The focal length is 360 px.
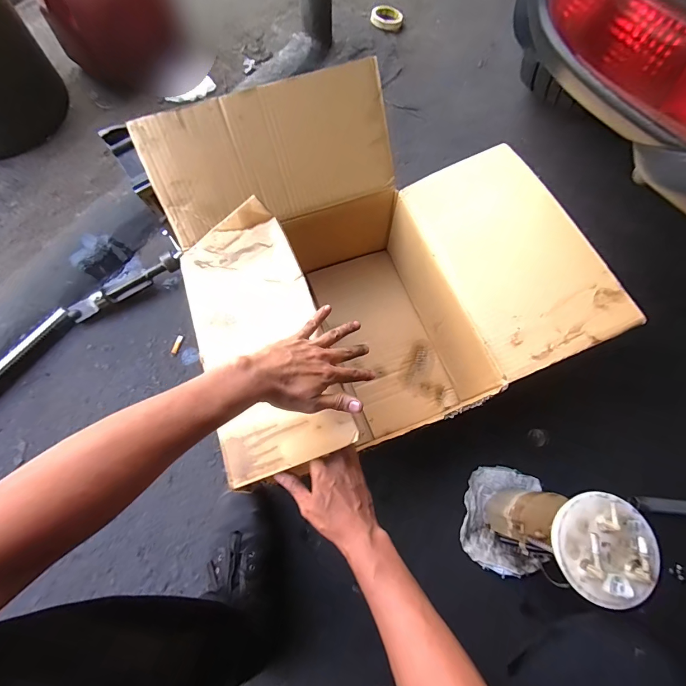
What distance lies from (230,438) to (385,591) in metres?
0.285

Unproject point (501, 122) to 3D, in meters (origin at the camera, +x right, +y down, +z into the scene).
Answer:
(0.445, -0.619, 1.009)

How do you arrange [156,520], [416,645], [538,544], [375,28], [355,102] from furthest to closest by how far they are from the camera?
[375,28]
[156,520]
[355,102]
[538,544]
[416,645]

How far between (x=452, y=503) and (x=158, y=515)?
56.9cm

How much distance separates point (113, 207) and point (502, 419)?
3.359 ft

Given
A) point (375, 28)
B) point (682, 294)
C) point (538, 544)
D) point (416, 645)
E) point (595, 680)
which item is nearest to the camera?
point (416, 645)

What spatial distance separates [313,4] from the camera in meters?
0.984

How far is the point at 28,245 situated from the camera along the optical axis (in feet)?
2.920

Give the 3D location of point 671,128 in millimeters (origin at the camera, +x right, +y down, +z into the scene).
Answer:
(243, -158, 266)

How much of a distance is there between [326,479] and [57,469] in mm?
295

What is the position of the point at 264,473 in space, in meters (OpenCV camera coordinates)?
(-0.109, 0.181, 0.501)

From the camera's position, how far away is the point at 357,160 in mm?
638

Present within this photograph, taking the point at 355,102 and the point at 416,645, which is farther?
the point at 355,102

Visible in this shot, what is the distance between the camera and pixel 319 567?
0.675 meters

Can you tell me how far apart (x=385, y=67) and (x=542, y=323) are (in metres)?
1.017

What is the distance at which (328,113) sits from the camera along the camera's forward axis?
1.943 feet

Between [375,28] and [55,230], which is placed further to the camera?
[375,28]

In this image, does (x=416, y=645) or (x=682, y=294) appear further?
(x=682, y=294)

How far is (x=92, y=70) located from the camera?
101.7cm

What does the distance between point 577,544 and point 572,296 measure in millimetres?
342

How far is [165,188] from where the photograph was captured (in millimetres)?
607

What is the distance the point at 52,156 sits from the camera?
98.5 cm

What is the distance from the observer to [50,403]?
0.770 m
